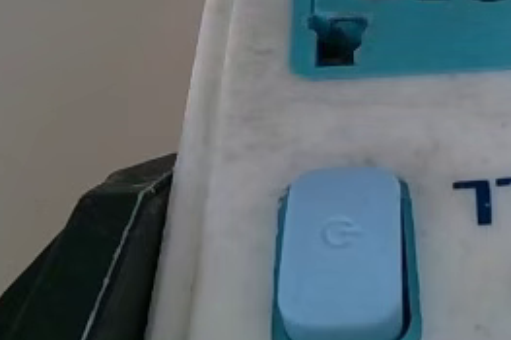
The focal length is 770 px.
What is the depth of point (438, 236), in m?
0.07
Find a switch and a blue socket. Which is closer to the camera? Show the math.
Switch: at (337, 255), depth ~ 6.9 cm
Blue socket: at (424, 18), depth ~ 9.3 cm
Comparison: 6.9 < 9.3
Closer: switch
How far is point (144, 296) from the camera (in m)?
0.07
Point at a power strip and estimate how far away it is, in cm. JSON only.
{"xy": [436, 204], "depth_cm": 7.6}
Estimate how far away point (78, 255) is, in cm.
7.1
